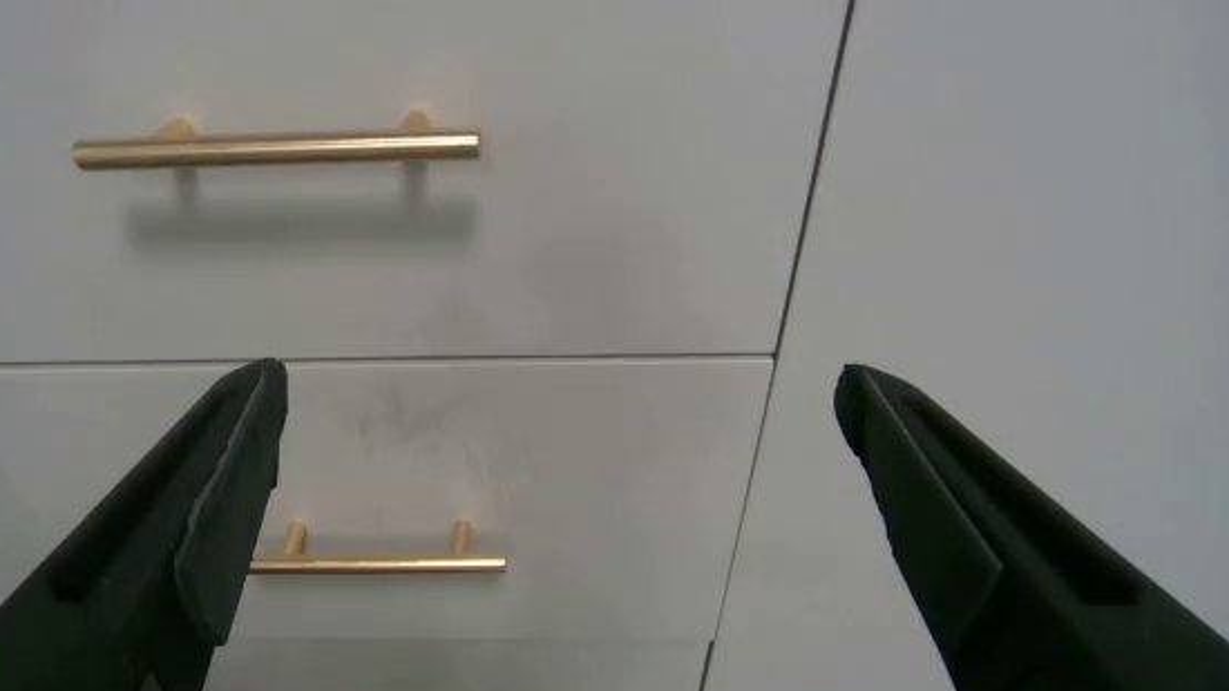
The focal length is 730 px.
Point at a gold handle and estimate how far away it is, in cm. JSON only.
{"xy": [414, 144], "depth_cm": 27.4}
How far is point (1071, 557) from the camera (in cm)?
8.0
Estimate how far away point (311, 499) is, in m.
0.425
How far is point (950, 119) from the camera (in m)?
0.292
